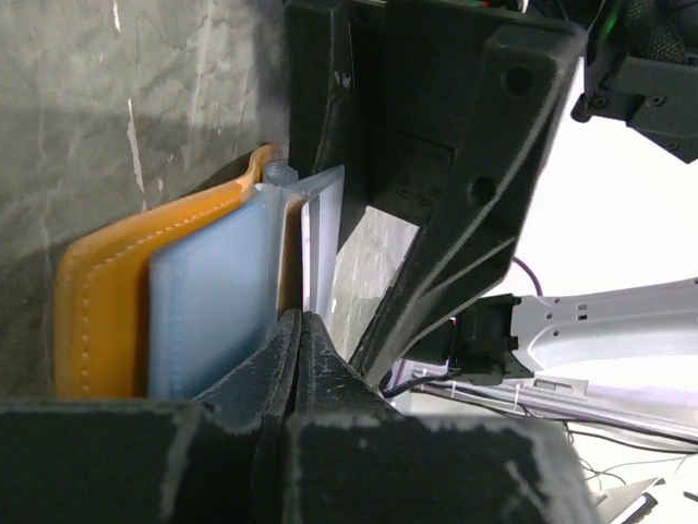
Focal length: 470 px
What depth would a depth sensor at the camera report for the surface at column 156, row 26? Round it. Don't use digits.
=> thirteen centimetres
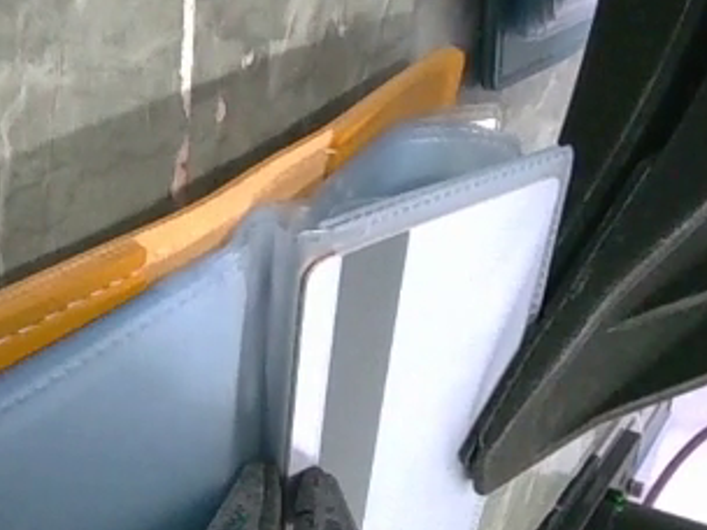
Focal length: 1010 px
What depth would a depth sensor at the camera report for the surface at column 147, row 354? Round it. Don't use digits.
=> twelve centimetres
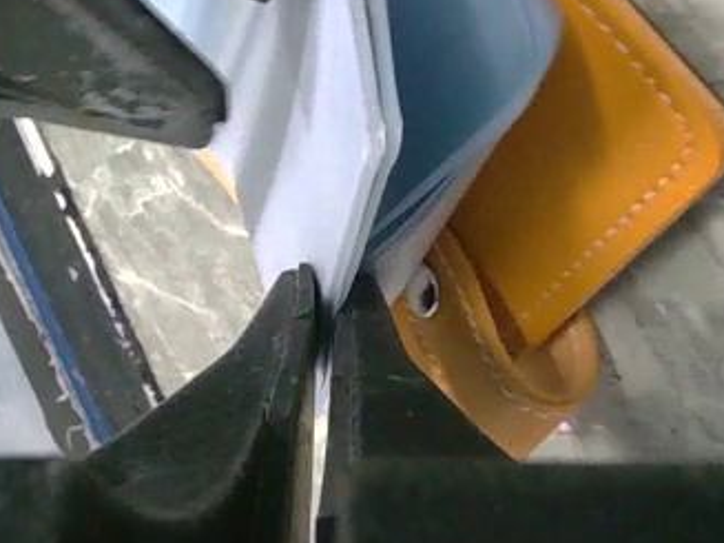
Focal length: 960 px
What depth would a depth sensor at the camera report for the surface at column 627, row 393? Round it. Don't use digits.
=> fourteen centimetres
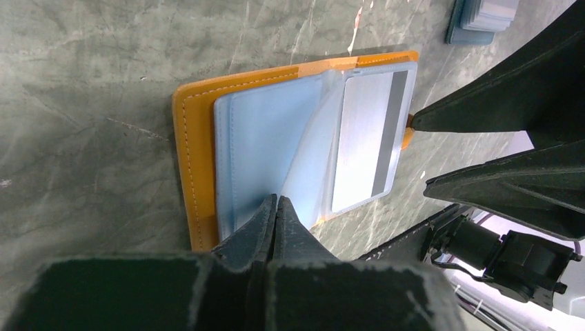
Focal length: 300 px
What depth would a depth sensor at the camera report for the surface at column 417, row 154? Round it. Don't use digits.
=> twenty-eight centimetres
